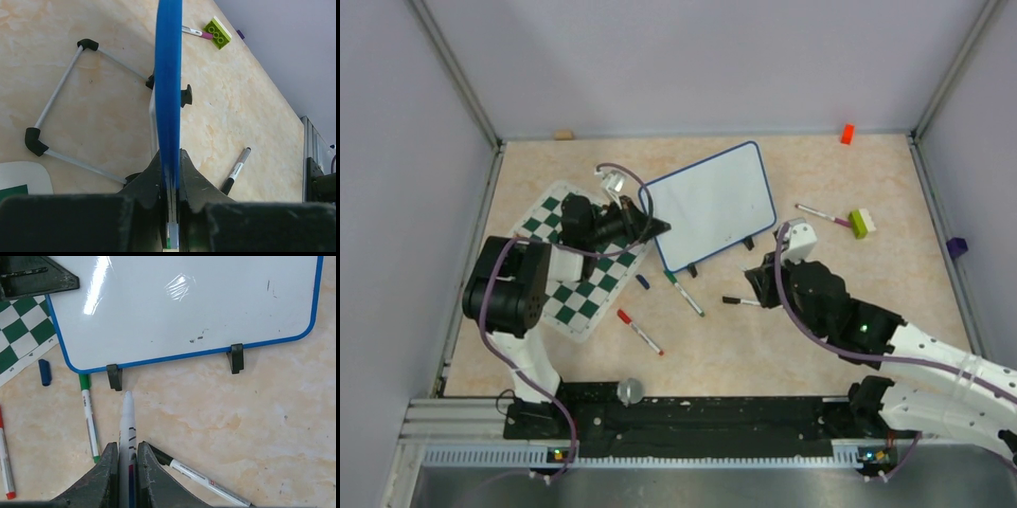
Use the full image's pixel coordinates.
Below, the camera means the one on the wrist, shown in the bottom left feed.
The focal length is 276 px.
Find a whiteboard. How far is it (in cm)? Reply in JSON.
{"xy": [187, 300], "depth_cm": 30.9}
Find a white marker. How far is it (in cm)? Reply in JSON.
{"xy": [128, 424], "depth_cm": 16.2}
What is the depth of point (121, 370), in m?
0.361
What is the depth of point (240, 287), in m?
0.299
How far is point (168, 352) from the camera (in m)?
0.336
